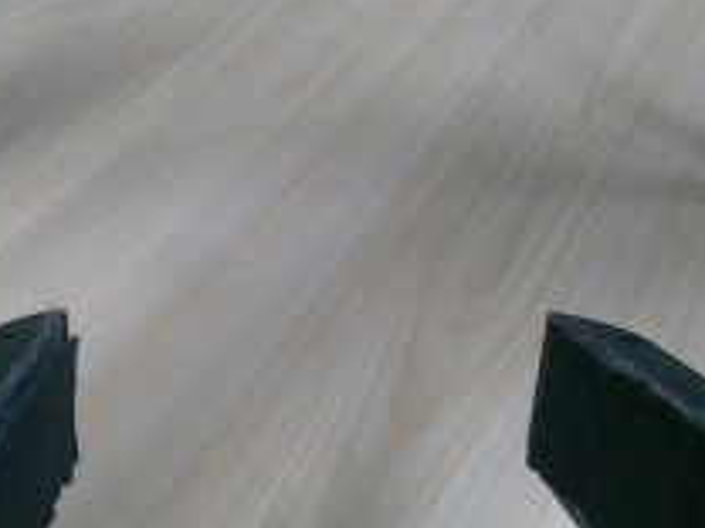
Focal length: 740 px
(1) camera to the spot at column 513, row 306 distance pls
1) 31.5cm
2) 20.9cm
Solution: 2
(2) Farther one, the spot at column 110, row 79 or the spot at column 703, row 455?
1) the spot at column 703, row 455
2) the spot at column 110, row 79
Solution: 2
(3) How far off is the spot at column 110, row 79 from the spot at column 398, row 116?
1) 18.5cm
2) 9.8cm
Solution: 2
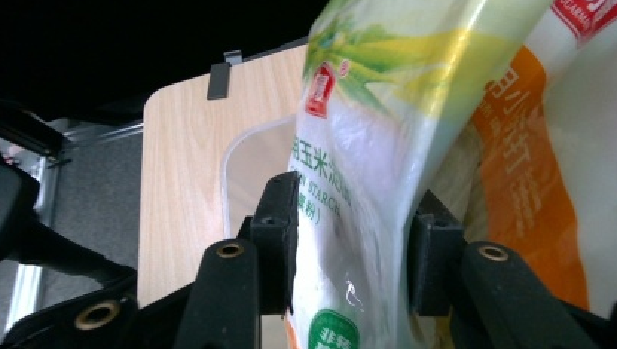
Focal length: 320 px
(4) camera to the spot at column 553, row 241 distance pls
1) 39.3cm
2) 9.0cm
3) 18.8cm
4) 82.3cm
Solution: 2
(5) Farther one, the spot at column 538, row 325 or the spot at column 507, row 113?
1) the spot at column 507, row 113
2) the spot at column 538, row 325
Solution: 1
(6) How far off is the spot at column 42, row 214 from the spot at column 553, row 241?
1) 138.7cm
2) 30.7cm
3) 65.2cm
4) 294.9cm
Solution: 1
